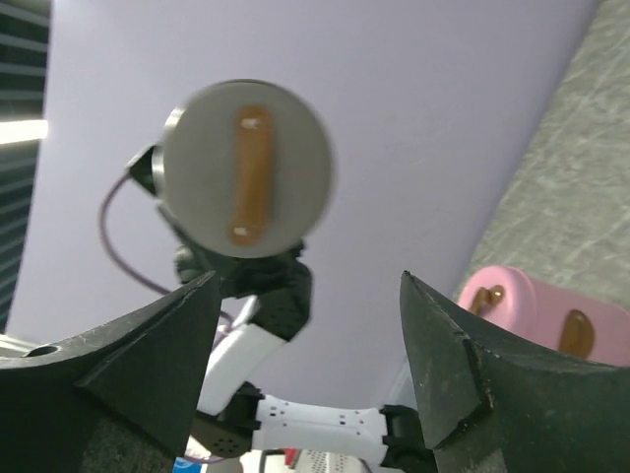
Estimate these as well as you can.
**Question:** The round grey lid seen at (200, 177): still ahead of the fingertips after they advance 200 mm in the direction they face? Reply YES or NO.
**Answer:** NO.

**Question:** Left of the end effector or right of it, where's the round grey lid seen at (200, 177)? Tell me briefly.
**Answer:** The round grey lid seen at (200, 177)? left.

